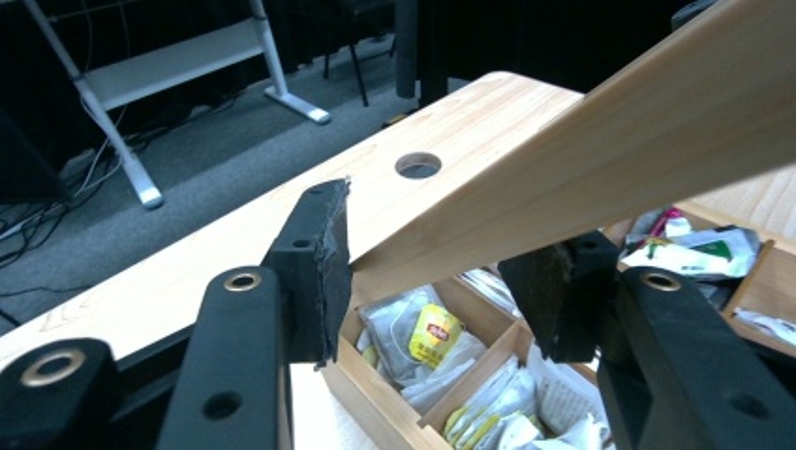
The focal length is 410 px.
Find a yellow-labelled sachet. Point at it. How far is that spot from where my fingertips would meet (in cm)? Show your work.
Where the fingertips would meet: at (434, 232), depth ≈ 11.2 cm
Yellow-labelled sachet: at (438, 329), depth ≈ 22.9 cm
Ahead = object depth − fingertip depth = 22.9 − 11.2 = 11.7 cm
Right of the fingertips ≈ 1.3 cm
Down from the fingertips ≈ 5.6 cm
Straight-line distance = √(ahead² + right² + down²) = √(11.7² + 1.3² + 5.6²) = 13.0 cm
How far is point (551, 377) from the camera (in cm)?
19.6
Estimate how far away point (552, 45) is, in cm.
121.4
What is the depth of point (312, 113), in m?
1.844
